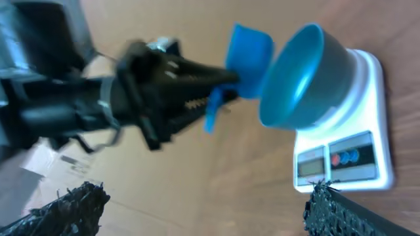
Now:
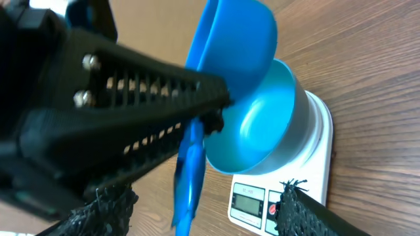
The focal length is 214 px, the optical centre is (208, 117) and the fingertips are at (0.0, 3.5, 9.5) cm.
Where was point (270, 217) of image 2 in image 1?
[335, 167]
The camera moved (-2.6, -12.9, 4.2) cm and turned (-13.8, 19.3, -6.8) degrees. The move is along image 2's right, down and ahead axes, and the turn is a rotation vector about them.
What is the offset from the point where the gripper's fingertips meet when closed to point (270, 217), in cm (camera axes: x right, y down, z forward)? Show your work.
Same point in image 1: (335, 167)
Lens distortion: small
Corrected for the turn = (335, 167) rotated by (13.8, -19.3, 6.8) degrees = (246, 120)
Shift in y = 120 - 217 = -97 px
Pixels from centre = 120 - 117 = 3 px
Depth = (focal length * move down - pixels from centre * move ahead) / shift = (214 * (-12.9) - 3 * 4.2) / (-97) = (-2760.6 - 12.6) / (-97) = -2773.2 / (-97) = 28.6 cm
Right of the camera: about 8.4 cm
Down from the camera: about 13.6 cm
Offset = (right, down, depth) - fingertips = (8.4, 13.6, 28.6) - (0.0, 3.5, 9.5) = (8.4, 10.1, 19.1) cm
Between the fingers? no
